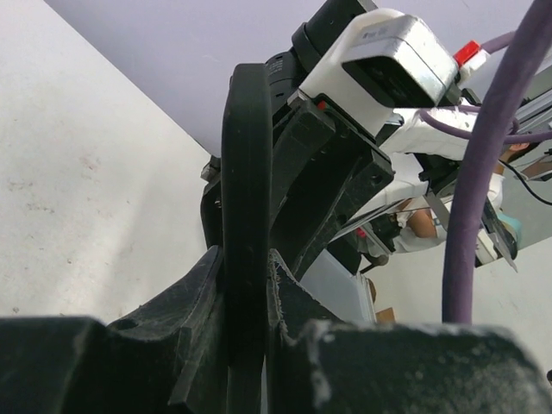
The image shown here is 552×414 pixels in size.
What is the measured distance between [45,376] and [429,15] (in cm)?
83.7

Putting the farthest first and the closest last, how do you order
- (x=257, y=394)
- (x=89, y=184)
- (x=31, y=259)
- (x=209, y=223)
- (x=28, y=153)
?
(x=89, y=184), (x=28, y=153), (x=31, y=259), (x=209, y=223), (x=257, y=394)

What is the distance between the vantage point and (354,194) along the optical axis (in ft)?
0.75

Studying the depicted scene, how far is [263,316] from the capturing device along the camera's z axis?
0.10 metres

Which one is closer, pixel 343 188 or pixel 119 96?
pixel 343 188

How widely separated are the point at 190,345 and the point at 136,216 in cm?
48.7

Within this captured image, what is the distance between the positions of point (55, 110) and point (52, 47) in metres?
0.14

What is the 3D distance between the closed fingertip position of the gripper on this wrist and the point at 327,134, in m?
0.09

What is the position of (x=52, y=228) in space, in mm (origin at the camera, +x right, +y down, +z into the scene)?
(-249, 24, 402)

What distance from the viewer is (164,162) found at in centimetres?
63.7

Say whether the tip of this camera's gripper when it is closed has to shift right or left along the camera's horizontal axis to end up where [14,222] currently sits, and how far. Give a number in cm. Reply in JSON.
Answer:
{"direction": "left", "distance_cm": 25.9}

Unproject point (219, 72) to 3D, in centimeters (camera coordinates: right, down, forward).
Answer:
(-11.0, -26.2, 72.1)

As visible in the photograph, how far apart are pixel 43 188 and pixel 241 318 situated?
413 millimetres

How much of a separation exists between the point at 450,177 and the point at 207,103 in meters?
0.48

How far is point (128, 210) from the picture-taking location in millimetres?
510

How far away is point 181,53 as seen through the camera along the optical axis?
69.8 cm

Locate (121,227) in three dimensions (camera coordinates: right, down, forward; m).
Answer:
(-0.205, 0.027, 0.484)

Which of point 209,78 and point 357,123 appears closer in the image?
point 357,123

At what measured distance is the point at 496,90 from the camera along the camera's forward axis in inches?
3.83

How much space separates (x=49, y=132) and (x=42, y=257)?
18.3 centimetres

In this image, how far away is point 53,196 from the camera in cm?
42.5

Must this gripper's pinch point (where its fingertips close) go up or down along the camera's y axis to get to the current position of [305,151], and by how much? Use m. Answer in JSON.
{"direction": "up", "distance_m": 0.049}

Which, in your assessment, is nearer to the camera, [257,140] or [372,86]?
[257,140]

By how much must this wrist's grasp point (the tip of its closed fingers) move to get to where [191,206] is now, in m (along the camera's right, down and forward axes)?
(-0.133, -0.019, 0.481)

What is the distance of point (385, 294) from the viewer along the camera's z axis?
9.985ft

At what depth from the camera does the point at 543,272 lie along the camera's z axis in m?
2.58

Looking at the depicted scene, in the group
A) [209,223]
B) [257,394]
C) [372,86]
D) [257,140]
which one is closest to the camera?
[257,140]
